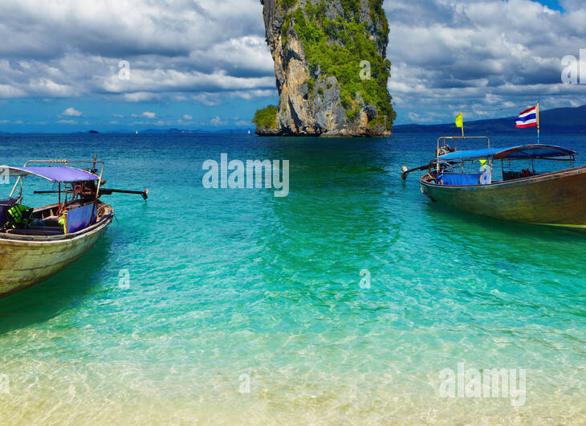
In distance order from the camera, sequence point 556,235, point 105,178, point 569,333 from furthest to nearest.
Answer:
point 105,178 > point 556,235 > point 569,333

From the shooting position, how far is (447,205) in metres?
23.0

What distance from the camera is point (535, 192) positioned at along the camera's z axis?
57.3ft

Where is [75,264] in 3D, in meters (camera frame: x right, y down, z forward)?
(-6.32, 1.47, 12.99)

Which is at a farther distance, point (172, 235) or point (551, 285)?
point (172, 235)

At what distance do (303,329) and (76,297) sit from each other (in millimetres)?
5452

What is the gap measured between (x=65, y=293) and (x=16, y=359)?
11.6ft

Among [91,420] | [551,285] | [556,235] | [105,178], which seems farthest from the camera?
[105,178]

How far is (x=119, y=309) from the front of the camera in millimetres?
9991

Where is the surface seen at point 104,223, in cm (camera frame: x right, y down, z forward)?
(-593, 32, 1419)

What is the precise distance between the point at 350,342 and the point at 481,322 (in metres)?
2.88

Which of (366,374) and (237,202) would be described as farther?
(237,202)

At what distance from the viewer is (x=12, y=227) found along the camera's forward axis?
37.6ft

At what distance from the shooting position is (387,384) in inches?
286

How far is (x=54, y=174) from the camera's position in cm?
1239

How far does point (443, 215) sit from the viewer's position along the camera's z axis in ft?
71.5

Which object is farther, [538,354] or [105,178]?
[105,178]

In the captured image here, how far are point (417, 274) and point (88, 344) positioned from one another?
856 centimetres

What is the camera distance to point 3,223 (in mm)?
11598

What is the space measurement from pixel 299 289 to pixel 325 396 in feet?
16.1

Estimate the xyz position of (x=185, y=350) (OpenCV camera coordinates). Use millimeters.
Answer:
(-1929, 2447, 8197)

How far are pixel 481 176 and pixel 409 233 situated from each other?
4.71m

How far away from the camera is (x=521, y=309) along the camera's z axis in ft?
34.6
